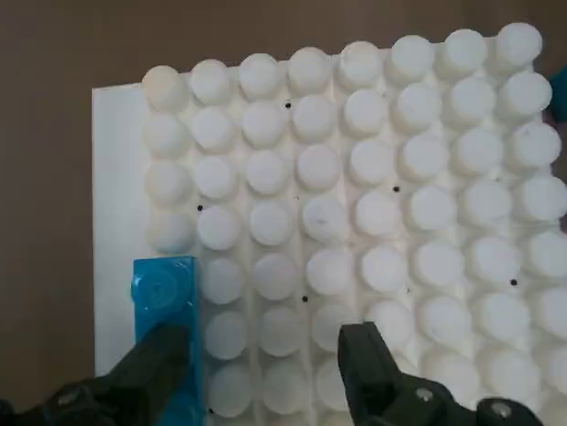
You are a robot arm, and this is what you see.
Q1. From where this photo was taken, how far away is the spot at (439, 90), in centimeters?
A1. approx. 22.1 cm

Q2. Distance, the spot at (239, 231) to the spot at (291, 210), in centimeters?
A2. approx. 3.3 cm

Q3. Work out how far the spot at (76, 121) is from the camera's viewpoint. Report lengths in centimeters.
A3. approx. 26.1 cm

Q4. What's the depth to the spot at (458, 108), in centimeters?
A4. approx. 21.0 cm

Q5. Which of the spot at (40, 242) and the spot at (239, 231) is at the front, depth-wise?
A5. the spot at (239, 231)

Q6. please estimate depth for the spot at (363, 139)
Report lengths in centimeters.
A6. approx. 21.9 cm

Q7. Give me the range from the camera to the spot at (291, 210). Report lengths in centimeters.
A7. approx. 21.3 cm

